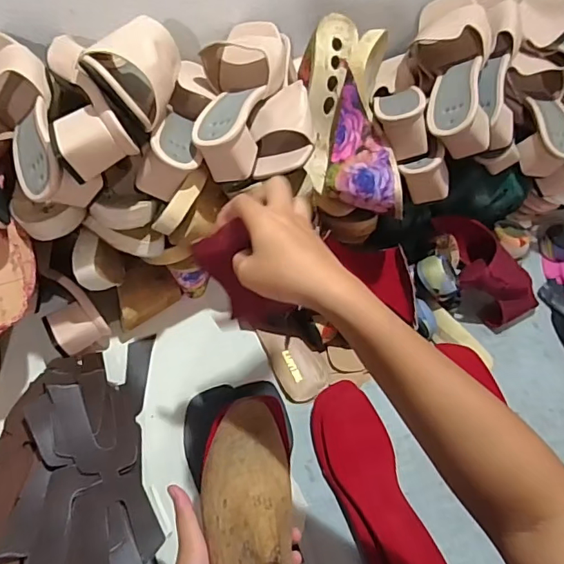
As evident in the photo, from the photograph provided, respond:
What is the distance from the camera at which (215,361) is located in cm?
64.4

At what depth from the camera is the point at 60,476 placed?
0.50 meters

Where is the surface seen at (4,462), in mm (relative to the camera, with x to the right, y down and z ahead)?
(-299, 194, 523)

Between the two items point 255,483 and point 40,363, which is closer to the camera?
point 255,483

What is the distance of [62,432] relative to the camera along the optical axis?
20.45 inches

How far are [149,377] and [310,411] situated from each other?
0.682 ft

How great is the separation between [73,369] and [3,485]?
13.9 centimetres

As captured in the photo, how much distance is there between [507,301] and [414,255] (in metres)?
0.14

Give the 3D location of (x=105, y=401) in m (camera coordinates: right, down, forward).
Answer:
(-0.204, 0.137, 0.562)

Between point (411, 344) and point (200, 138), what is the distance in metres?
0.31

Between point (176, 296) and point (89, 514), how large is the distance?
28.5cm

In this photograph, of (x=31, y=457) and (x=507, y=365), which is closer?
(x=31, y=457)

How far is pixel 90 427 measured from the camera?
536 millimetres

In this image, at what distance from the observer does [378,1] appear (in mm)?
678

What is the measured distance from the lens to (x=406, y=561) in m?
0.52

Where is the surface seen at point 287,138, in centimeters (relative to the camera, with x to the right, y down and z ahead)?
(0.4, -16.3, 56.5)

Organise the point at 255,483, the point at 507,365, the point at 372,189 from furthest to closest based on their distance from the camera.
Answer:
the point at 507,365 > the point at 372,189 > the point at 255,483

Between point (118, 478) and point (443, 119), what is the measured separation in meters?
0.54

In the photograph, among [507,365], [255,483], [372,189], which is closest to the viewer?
[255,483]

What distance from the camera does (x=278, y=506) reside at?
0.41m

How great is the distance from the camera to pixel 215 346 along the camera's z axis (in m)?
0.66

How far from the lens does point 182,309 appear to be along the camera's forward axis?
2.277ft
